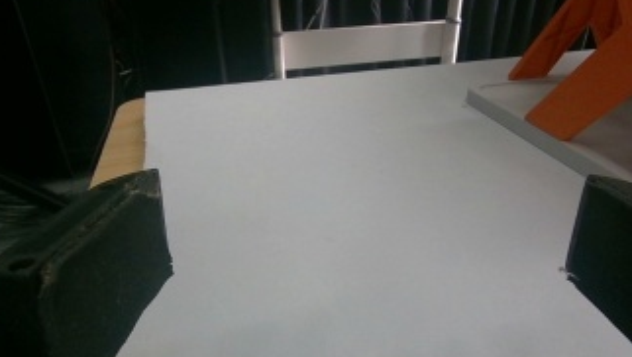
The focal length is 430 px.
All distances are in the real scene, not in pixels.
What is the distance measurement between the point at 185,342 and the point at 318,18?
5.658 feet

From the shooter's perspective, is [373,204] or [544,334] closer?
[544,334]

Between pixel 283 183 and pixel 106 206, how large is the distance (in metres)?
0.178

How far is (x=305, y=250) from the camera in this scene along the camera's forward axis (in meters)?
0.199

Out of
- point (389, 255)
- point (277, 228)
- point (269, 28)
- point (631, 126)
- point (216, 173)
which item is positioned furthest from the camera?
point (269, 28)

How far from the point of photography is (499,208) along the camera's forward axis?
0.222 m

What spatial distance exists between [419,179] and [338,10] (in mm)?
1638

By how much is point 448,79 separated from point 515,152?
0.513 feet

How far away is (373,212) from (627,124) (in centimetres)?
20.9

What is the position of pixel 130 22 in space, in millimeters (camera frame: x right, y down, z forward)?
(-625, -527, 1445)

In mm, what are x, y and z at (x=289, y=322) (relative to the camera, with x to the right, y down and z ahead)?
(-10, 55, 163)

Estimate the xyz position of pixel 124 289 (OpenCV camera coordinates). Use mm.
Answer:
(-34, 20, 76)

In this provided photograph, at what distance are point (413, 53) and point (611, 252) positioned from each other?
1854mm

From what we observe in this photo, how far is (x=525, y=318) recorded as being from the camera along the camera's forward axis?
0.160 metres

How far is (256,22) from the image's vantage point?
160.4 centimetres

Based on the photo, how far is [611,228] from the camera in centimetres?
8.3

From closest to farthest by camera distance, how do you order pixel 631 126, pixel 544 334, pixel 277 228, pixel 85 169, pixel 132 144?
pixel 544 334 → pixel 277 228 → pixel 631 126 → pixel 132 144 → pixel 85 169

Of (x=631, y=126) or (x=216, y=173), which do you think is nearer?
(x=216, y=173)

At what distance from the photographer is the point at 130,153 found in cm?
33.2

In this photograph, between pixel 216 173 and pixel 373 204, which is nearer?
pixel 373 204

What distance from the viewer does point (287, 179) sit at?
256 millimetres

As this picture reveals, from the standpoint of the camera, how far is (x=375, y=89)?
0.390 m

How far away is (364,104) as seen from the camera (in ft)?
1.166
